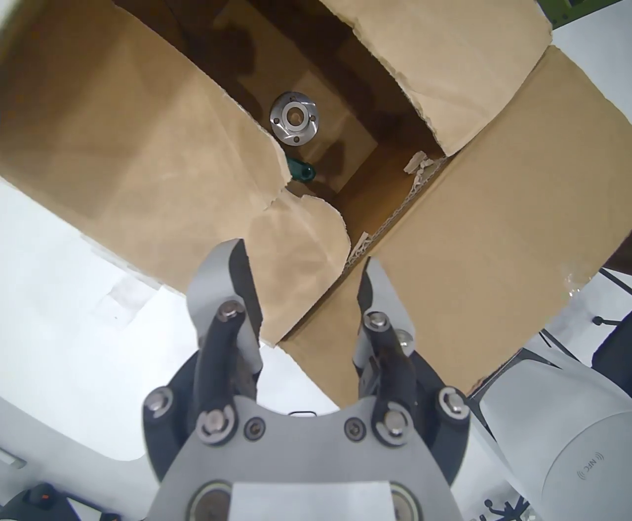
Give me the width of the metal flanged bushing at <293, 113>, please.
Somewhere near 5.6 cm.
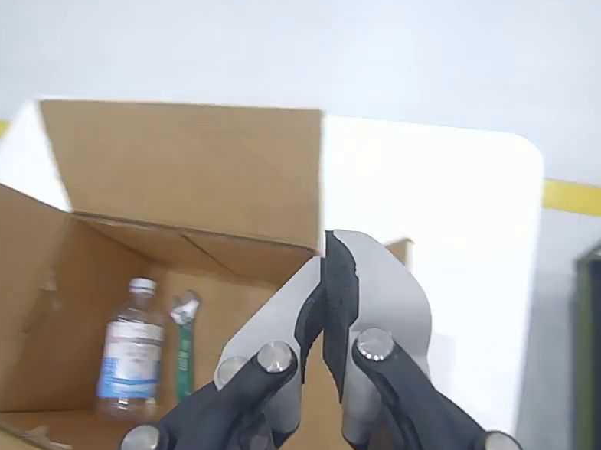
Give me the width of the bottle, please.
Somewhere near 6.5 cm.
